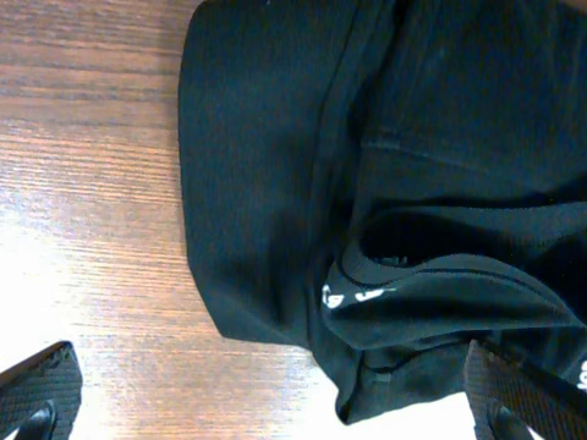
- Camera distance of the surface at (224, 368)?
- Roughly 21.3 centimeters from the viewpoint.
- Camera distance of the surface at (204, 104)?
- Roughly 15.8 centimeters from the viewpoint.
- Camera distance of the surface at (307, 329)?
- Roughly 18.7 centimeters from the viewpoint.
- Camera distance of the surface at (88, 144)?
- Roughly 16.4 centimeters from the viewpoint.
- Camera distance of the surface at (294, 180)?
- Roughly 17.6 centimeters from the viewpoint.
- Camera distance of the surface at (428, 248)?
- Roughly 16.5 centimeters from the viewpoint.
